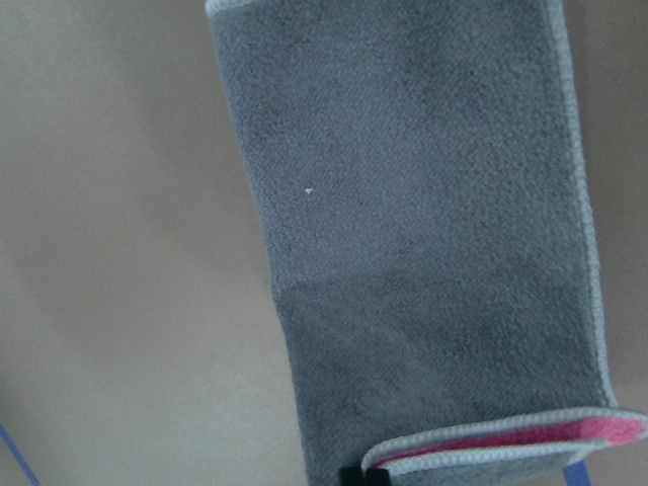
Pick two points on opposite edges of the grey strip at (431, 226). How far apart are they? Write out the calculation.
Actual span ≈ 13.2 cm
Edge pixels: (269, 260), (588, 194)
Span in pixels = sqrt((588 - 269)^2 + (260 - 194)^2) = 326 px
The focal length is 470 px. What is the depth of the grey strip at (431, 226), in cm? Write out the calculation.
Depth = focal length * actual span / span in pixels = 470 * 13.2 / 326 = 19.0 cm
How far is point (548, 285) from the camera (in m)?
0.183
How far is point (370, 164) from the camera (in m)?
0.189
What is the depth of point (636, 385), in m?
0.187
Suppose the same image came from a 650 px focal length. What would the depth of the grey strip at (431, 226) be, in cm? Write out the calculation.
Depth = focal length * actual span / span in pixels = 650 * 13.2 / 326 = 26.3 cm
